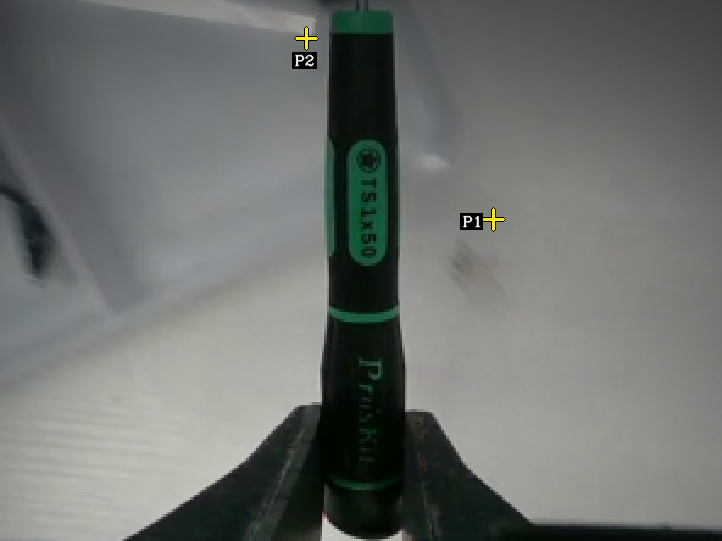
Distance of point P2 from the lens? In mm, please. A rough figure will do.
Depth: 203 millimetres.

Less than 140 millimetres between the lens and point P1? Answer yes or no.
no

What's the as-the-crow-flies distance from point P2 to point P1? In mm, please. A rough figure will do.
The distance is about 76 millimetres.

